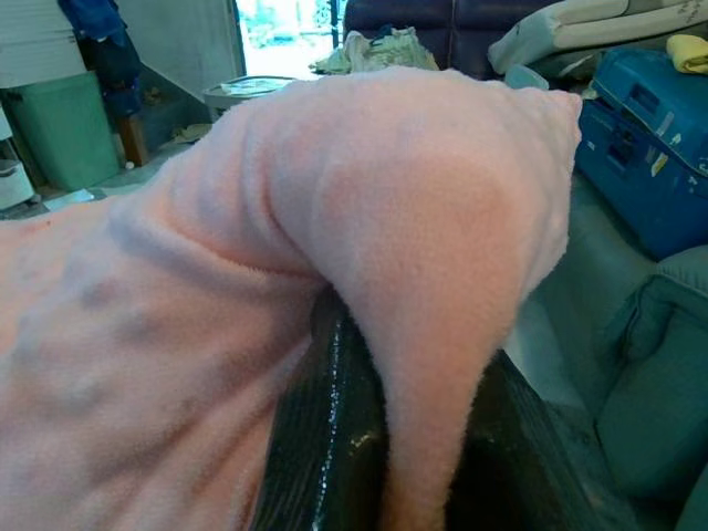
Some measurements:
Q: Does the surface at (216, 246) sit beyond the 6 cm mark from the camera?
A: Yes.
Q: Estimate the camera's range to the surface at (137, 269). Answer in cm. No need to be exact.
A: 11
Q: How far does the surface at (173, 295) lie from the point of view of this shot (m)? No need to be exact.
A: 0.11
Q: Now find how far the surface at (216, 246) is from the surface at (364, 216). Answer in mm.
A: 50
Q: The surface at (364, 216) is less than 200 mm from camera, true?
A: Yes.
